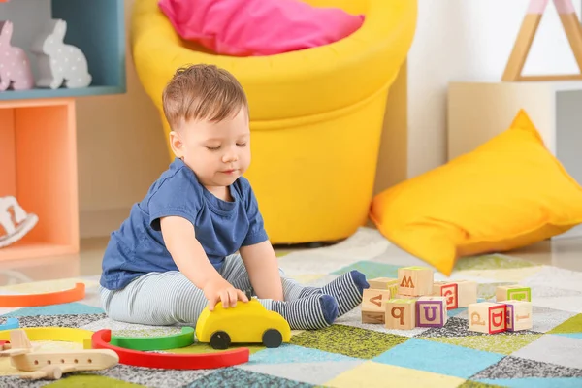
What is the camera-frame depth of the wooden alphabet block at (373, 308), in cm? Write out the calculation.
Opposite edges: (375, 288), (375, 323)
Real size across the line of sight ≈ 5.6 cm
Size in the image = 323 - 288 = 35 px
Focal length ≈ 1660 px
Distance from the camera = focal length * real size / size in the image = 1660 * 5.6 / 35 = 265.6 cm
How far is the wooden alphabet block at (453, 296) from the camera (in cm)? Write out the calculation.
Opposite edges: (432, 294), (477, 293)
Real size across the line of sight ≈ 7.5 cm
Size in the image = sqrt((477 - 432)^2 + (294 - 293)^2) = 45 px
Distance from the camera = focal length * real size / size in the image = 1660 * 7.5 / 45 = 276.7 cm
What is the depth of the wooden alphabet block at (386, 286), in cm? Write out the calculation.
Opposite edges: (368, 283), (398, 286)
Real size across the line of sight ≈ 5.0 cm
Size in the image = sqrt((398 - 368)^2 + (286 - 283)^2) = 30 px
Distance from the camera = focal length * real size / size in the image = 1660 * 5.0 / 30 = 276.7 cm
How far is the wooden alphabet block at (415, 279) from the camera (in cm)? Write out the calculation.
Opposite edges: (398, 281), (433, 281)
Real size across the line of sight ≈ 5.9 cm
Size in the image = 433 - 398 = 35 px
Distance from the camera = focal length * real size / size in the image = 1660 * 5.9 / 35 = 279.8 cm
